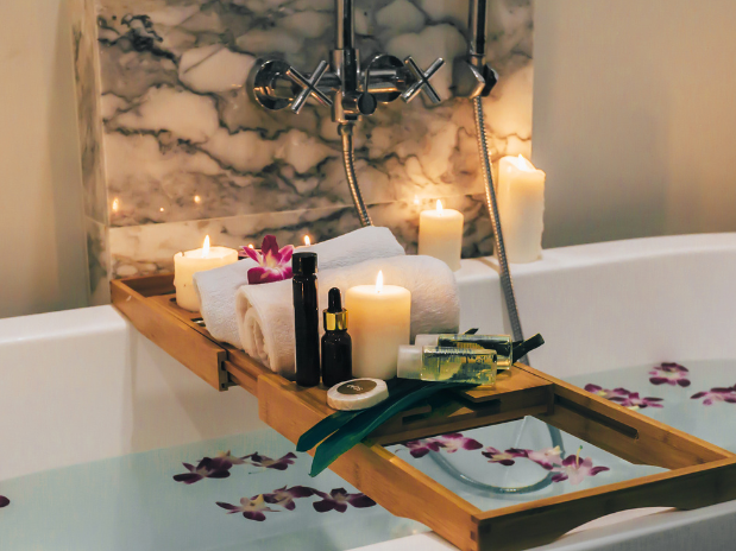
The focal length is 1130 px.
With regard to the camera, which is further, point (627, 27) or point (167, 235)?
point (627, 27)

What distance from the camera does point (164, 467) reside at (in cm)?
162

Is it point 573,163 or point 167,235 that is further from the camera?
point 573,163

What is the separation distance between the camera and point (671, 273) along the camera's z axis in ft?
6.74

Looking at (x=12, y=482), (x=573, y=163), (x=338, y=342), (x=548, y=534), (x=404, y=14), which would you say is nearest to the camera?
(x=548, y=534)

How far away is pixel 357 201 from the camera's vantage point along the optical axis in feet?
5.91

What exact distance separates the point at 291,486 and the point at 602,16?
1.14 metres

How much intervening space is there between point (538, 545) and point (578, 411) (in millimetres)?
305

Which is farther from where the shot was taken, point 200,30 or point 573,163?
point 573,163

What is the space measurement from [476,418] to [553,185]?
1104mm

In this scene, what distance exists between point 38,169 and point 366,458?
90cm

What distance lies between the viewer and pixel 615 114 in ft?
7.33

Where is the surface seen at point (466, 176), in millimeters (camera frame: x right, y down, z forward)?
(171, -172, 2003)

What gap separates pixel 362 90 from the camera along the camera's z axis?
1.77 m

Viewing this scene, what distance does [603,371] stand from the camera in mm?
2008

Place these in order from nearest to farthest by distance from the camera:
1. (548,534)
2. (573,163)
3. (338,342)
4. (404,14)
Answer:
(548,534) < (338,342) < (404,14) < (573,163)

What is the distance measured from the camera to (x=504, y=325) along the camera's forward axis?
6.21 feet

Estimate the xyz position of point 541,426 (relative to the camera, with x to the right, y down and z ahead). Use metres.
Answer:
(0.25, 0.22, 1.64)

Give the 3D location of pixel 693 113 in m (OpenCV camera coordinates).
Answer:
(0.65, -0.32, 2.33)

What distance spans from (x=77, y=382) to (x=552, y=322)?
2.66 ft

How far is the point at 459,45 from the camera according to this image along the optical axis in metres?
1.94

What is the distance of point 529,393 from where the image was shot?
1203 mm

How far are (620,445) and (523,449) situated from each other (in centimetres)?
50
